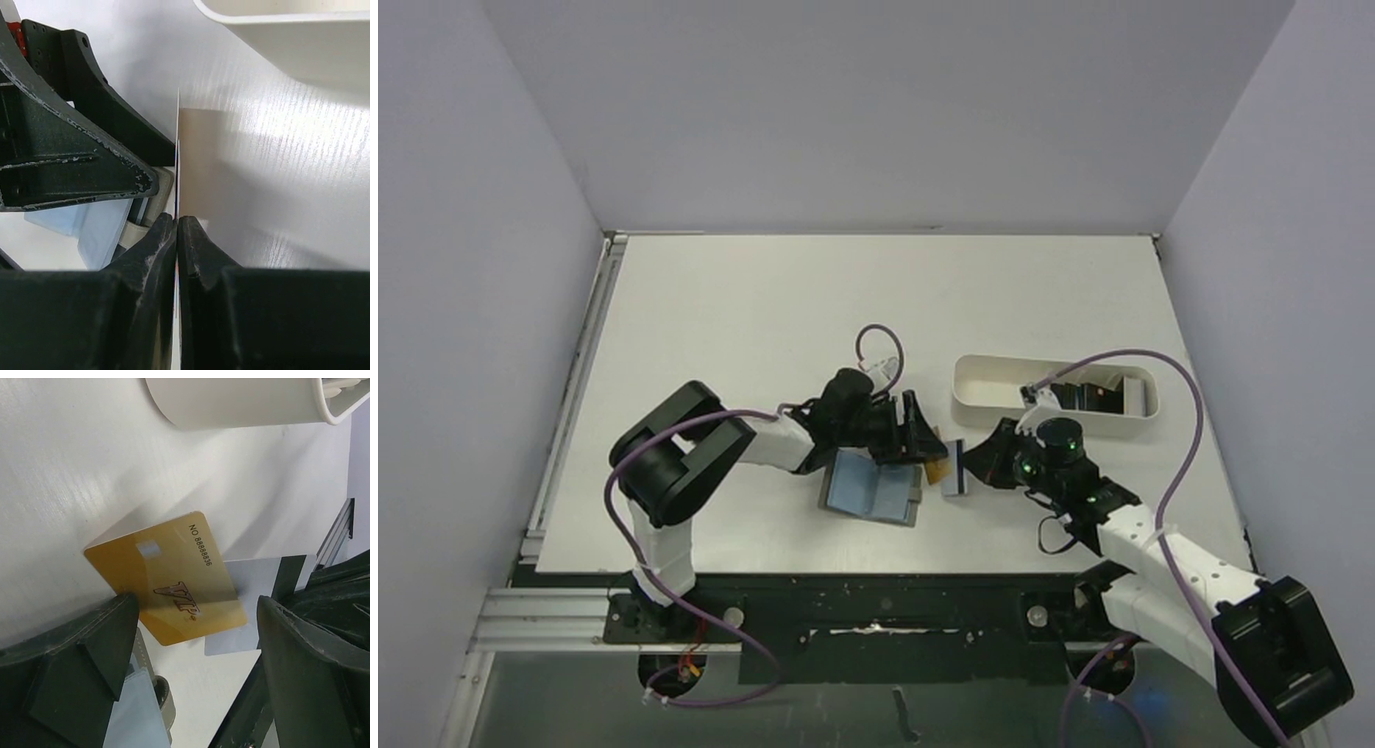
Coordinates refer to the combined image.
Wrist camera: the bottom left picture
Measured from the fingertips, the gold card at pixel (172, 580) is 1.6 cm away.
